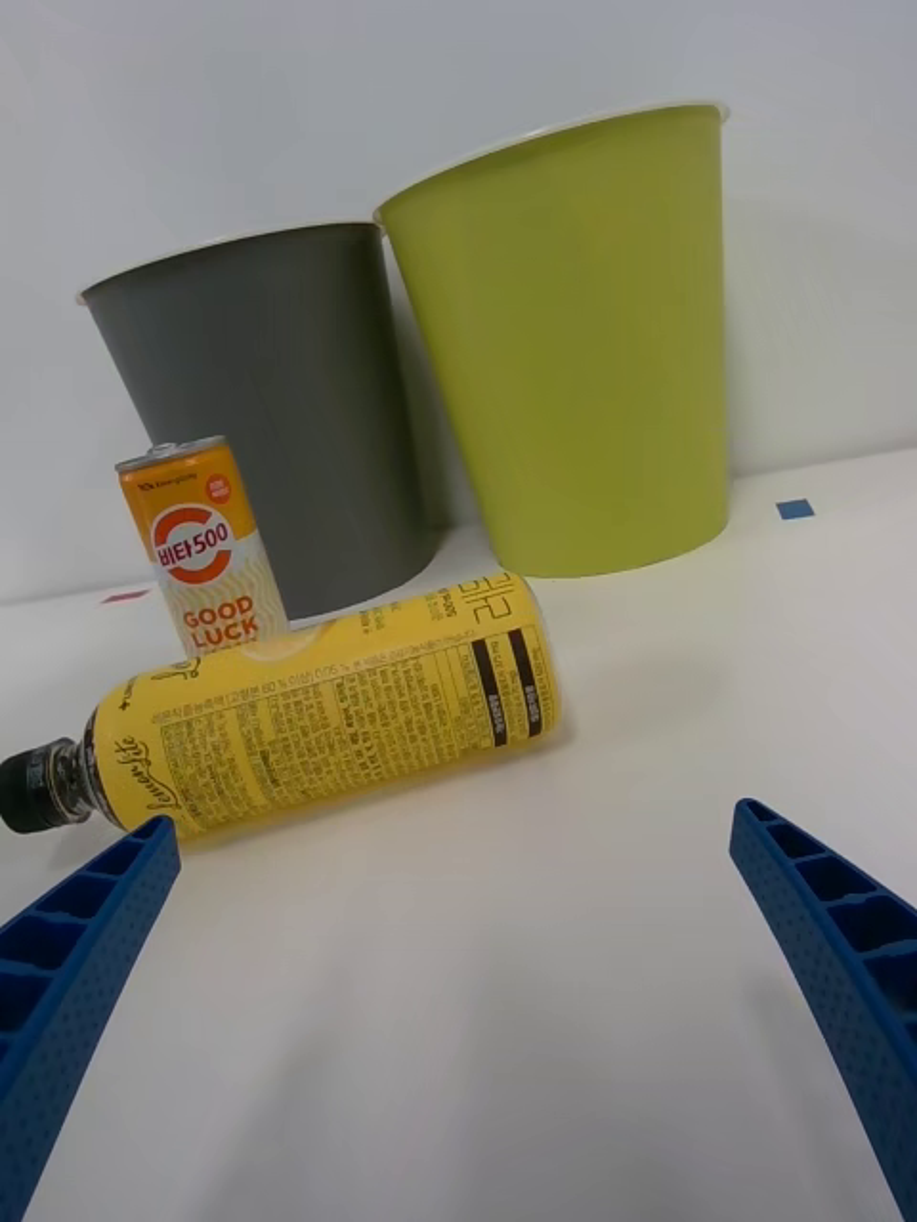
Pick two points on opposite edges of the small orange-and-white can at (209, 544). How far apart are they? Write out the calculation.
True size ≈ 5.1 cm
Endpoints: (151, 564), (257, 528)
Size in pixels = sqrt((257 - 151)^2 + (564 - 528)^2) = 112 px
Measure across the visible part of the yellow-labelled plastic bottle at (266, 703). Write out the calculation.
True size ≈ 6.5 cm
Endpoints: (250, 644), (297, 813)
Size in pixels = sqrt((297 - 250)^2 + (813 - 644)^2) = 175 px
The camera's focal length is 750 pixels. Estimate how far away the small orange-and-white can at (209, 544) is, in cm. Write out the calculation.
Depth = focal length * true size / size in pixels = 750 * 5.1 / 112 = 34.2 cm
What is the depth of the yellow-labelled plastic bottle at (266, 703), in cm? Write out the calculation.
Depth = focal length * true size / size in pixels = 750 * 6.5 / 175 = 27.9 cm
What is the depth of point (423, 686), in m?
0.258
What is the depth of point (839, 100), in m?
0.472
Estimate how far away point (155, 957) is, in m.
0.228
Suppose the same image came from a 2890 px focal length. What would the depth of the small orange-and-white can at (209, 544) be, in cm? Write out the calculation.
Depth = focal length * true size / size in pixels = 2890 * 5.1 / 112 = 131.6 cm
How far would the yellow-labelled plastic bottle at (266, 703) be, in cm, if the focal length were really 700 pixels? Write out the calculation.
Depth = focal length * true size / size in pixels = 700 * 6.5 / 175 = 26.0 cm
